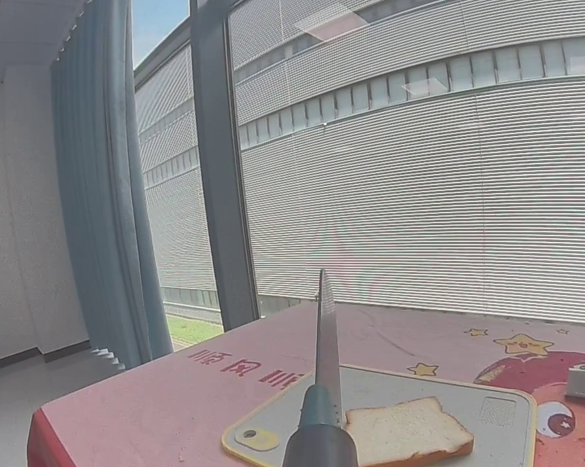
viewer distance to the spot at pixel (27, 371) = 2.49 metres.
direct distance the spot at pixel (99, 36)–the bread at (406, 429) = 2.52 metres.
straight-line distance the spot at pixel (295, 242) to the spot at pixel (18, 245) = 2.74 metres.
